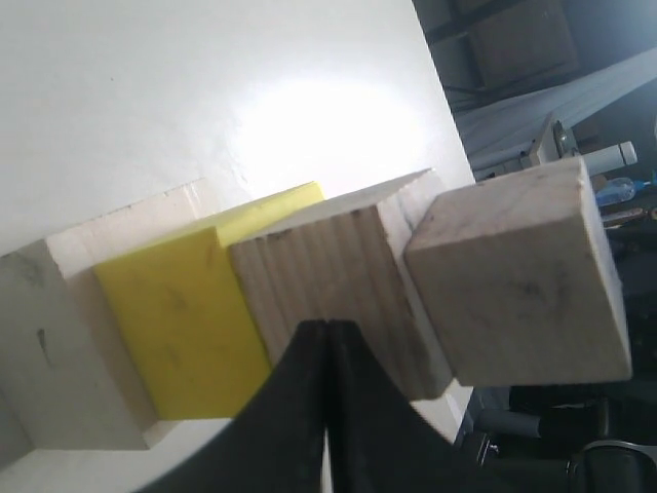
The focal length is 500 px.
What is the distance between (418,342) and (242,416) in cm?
5.7

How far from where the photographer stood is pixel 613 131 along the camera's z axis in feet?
11.008

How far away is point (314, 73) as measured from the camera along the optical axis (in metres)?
0.497

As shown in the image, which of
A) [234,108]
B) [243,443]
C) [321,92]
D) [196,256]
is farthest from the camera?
[321,92]

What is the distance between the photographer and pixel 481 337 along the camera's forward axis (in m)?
0.121

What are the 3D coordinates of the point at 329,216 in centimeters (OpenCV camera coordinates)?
(0.1, -0.2, 12.7)

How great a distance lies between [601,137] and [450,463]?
410.3cm

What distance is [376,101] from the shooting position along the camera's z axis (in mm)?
604

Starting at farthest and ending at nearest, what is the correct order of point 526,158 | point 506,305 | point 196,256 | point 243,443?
point 526,158
point 196,256
point 506,305
point 243,443

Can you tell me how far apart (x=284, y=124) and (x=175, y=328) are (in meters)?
0.299

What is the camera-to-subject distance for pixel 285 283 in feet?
0.450

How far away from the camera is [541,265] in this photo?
10.7cm

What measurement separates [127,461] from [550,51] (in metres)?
3.787

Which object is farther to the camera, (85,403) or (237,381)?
(85,403)

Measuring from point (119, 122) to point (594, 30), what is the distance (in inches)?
144.02

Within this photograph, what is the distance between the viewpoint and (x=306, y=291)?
0.135 metres

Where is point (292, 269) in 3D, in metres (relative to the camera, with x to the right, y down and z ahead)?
(-0.009, 0.012, 0.135)

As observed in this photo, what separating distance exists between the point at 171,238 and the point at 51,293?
2.07 inches

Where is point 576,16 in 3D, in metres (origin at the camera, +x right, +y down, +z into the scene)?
(1.610, -1.329, 3.289)

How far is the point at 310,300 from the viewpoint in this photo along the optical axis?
0.135 meters

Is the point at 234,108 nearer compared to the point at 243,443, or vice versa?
the point at 243,443

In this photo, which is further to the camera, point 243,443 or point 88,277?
point 88,277

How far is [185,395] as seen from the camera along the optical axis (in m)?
0.168
